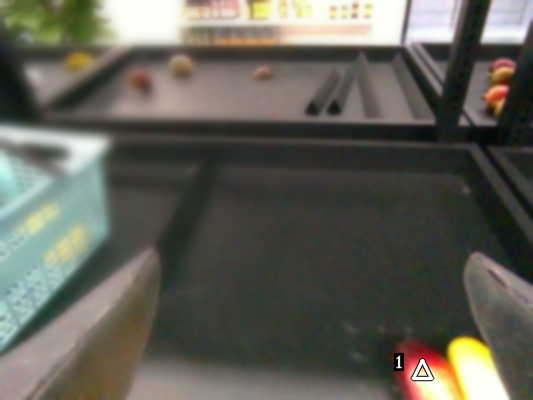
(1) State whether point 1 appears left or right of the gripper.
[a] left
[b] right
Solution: [b] right
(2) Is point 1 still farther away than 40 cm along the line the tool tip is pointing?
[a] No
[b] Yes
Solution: [a] No
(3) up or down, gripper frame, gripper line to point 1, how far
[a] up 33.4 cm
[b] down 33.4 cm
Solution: [b] down 33.4 cm
